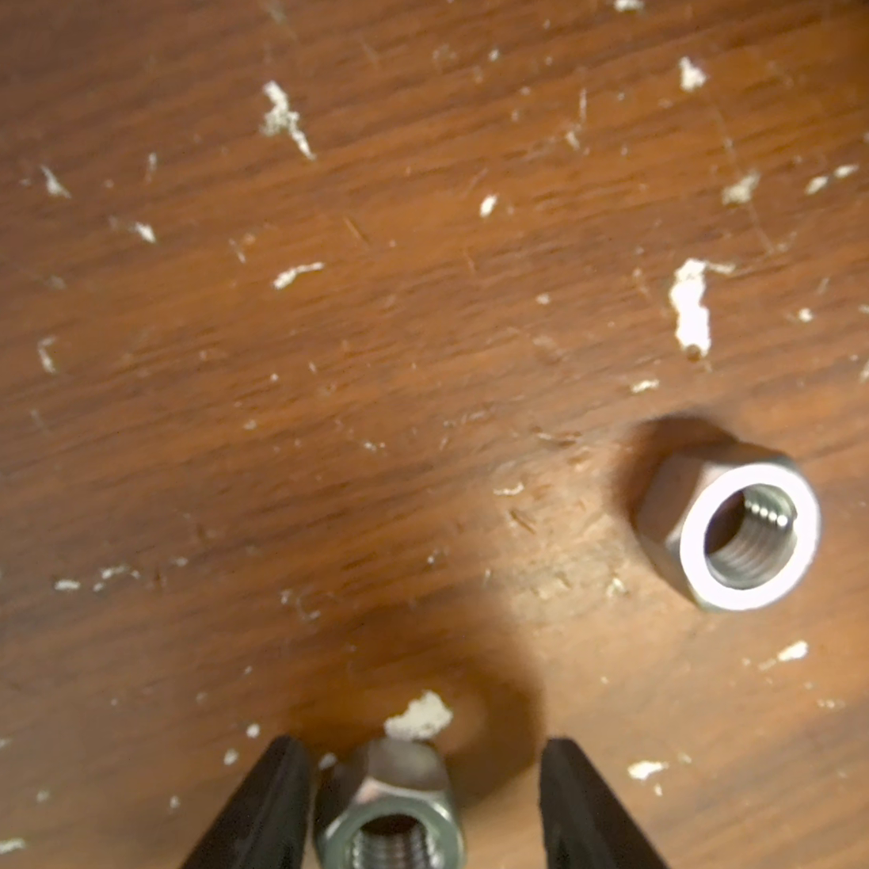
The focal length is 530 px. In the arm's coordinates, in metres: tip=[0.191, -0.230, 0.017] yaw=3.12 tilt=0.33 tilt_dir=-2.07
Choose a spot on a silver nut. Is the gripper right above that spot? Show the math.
Silver nut: at (392, 824)
Going straight down, the gripper lands at: (417, 750)
Error right in the image ≈ -0.005 m
Error up in the image ≈ -0.014 m
Image right, in the arm's axes = (cos(yaw), sin(yaw)) = (cos(3.12), sin(3.12)) = (-1.000, 0.022)
Image up, in the arm's axes = (-sin(yaw), cos(yaw)) = (-0.022, -1.000)
Move = error right · image right + error up · image up = -0.005 · (-1.000, 0.022) + (-0.014) · (-0.022, -1.000) = (0.005, 0.014) m
Target = tip + move = (0.191, -0.230) + (0.005, 0.014) = (0.196, -0.216) m
Distance to move = √(0.005² + 0.014²) = 0.015 m
Lined up (within 0.02 m)? 0.015 < 0.02, so yes
